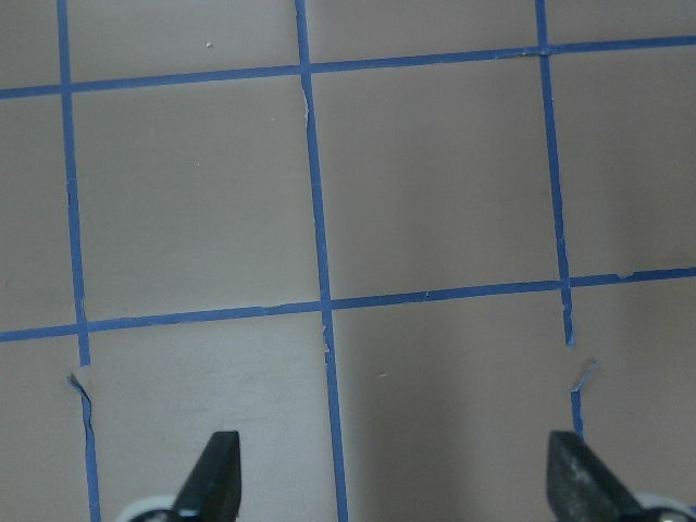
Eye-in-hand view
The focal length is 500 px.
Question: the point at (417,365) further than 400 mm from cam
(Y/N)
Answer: Y.

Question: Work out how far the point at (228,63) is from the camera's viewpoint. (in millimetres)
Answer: 506 mm.

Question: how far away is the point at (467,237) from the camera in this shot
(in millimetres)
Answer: 507 mm.

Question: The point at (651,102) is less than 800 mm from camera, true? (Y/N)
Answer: Y.

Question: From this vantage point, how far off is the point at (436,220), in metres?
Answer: 0.507 m.

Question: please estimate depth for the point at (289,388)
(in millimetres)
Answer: 498 mm.

